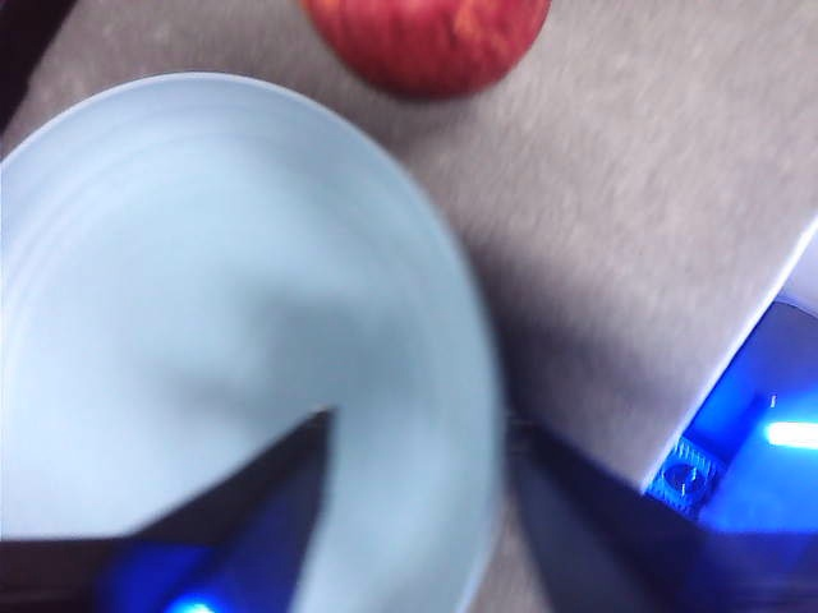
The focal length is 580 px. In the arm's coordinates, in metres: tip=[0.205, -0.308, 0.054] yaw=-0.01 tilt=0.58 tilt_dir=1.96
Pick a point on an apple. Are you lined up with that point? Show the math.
Apple: pixel (416, 47)
Going straight down, the gripper lands at: (451, 420)
Gap right in the picture ≈ -0.002 m
Gap up in the picture ≈ 0.103 m
Picture right, in the arm's axes = (cos(yaw), sin(yaw)) = (cos(-0.01), sin(-0.01)) = (1.000, -0.010)
Picture up, in the arm's axes = (-sin(yaw), cos(yaw)) = (0.010, 1.000)
Move = gap right × picture right + gap up × picture up = -0.002 × (1.000, -0.010) + 0.103 × (0.010, 1.000) = (-0.001, 0.103) m
New position = tip + move = (0.205, -0.308) + (-0.001, 0.103) = (0.204, -0.205) m
Length of the move = √((-0.001)² + 0.103²) = 0.103 m
Lined up (within 0.02 m)? 0.103 ≥ 0.02, so no
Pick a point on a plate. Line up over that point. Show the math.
Plate: pixel (225, 268)
Going straight down, the gripper lands at: (451, 420)
Gap right in the picture ≈ -0.077 m
Gap up in the picture ≈ 0.050 m
Picture right, in the arm's axes = (cos(yaw), sin(yaw)) = (cos(-0.01), sin(-0.01)) = (1.000, -0.010)
Picture up, in the arm's axes = (-sin(yaw), cos(yaw)) = (0.010, 1.000)
Move = gap right × picture right + gap up × picture up = -0.077 × (1.000, -0.010) + 0.050 × (0.010, 1.000) = (-0.076, 0.051) m
New position = tip + move = (0.205, -0.308) + (-0.076, 0.051) = (0.129, -0.257) m
Length of the move = √((-0.076)² + 0.051²) = 0.092 m
Lined up to begin with (within 0.02 m)? 0.092 ≥ 0.02, so no
